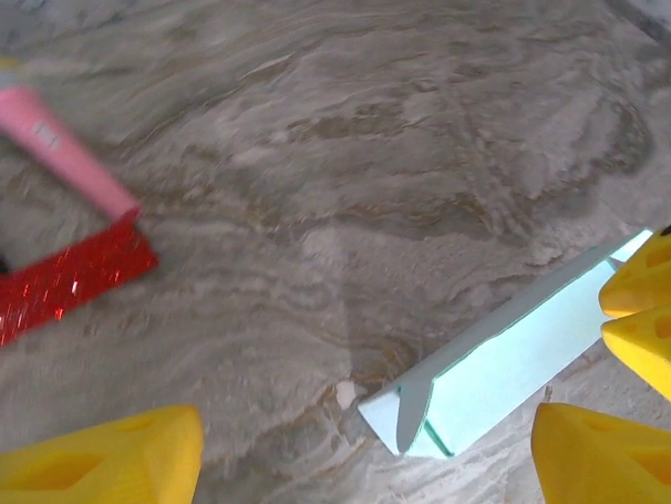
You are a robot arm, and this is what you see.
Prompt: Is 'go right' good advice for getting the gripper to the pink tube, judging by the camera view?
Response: no

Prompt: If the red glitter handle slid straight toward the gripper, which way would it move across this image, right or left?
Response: right

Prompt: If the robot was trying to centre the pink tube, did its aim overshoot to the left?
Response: no

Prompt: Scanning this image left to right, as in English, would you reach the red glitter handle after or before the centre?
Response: before

